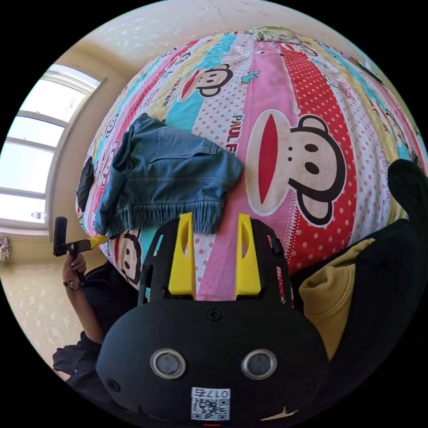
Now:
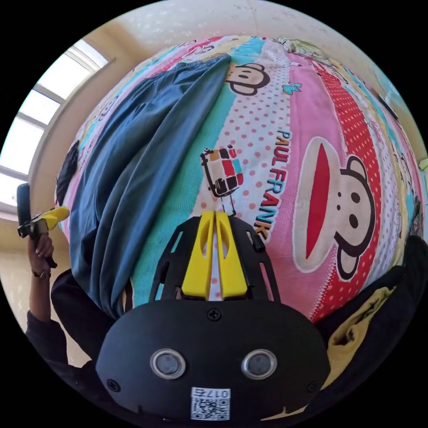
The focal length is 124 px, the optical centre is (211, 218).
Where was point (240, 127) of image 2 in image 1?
[205, 121]
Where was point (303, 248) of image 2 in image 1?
[257, 196]
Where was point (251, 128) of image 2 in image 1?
[213, 120]
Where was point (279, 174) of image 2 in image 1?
[232, 146]
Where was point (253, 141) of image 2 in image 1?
[214, 129]
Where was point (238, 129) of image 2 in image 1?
[204, 123]
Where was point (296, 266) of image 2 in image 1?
[253, 211]
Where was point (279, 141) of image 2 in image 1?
[233, 123]
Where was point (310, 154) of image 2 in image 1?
[258, 125]
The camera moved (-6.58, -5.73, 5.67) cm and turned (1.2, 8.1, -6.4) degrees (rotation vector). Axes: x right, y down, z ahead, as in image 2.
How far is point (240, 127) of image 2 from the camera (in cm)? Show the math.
Match in image 1: (205, 121)
Lens distortion: too large to triangulate
Depth ≈ 16.1 cm
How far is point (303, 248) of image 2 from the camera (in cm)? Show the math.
Match in image 1: (257, 196)
Lens distortion: too large to triangulate
Depth ≈ 12.3 cm
